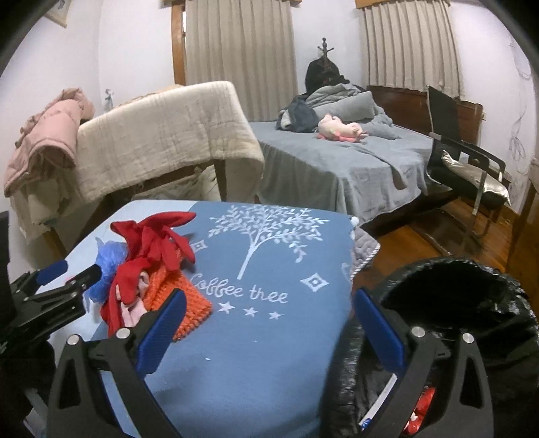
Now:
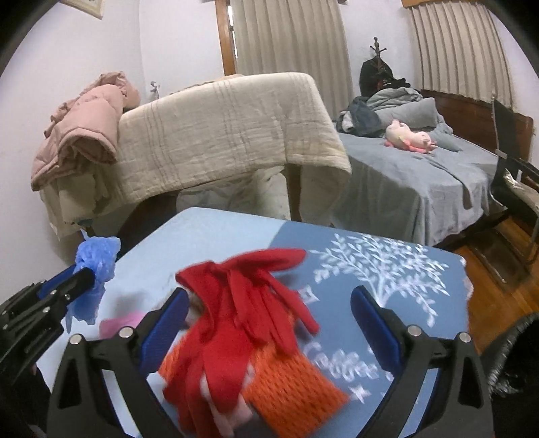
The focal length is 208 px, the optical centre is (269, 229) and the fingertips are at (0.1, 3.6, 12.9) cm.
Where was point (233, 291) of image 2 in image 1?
[143, 236]
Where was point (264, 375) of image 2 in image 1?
[158, 289]
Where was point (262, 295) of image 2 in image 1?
[162, 240]
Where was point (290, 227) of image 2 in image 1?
[200, 204]
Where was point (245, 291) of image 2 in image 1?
[151, 238]
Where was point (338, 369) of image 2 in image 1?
[212, 290]
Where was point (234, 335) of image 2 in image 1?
[139, 260]
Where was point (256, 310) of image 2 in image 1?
[154, 246]
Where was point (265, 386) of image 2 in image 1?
[157, 296]
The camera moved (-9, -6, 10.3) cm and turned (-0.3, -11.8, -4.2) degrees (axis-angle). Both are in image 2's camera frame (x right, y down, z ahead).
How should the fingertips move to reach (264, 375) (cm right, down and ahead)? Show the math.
Match in image 1: (158, 289)
Lens distortion: too large to triangulate
Estimated depth: about 15.1 cm
Right of the camera: about -0.5 cm
Down from the camera: about 12.9 cm
From the fingertips = (right, down, depth) - fingertips = (-0.5, 12.9, 15.1) - (0.1, 3.6, 12.9) = (-0.6, 9.3, 2.2) cm
Would the fingertips close on that exact spot? no
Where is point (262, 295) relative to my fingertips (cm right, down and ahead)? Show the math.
Match in image 1: (162, 240)
Lens distortion: small
With the camera's turn undone = (162, 240) rotated by (0.3, 11.8, 4.2) degrees = (211, 232)
Shift in y = 232 - 295 = -63 px
Pixels from centre = 232 - 229 = 3 px
Depth = (focal length * move down - pixels from centre * move ahead) / shift = (208 * (-6) - 3 * 10.3) / (-63) = (-1248 - 30.9) / (-63) = -1278.9 / (-63) = 20.3 cm
Right of the camera: about -0.7 cm
Down from the camera: about 6.7 cm
From the fingertips = (right, down, depth) - fingertips = (-0.7, 6.7, 20.3) - (0.1, 3.6, 12.9) = (-0.8, 3.1, 7.4) cm
Would the fingertips close on that exact spot? no
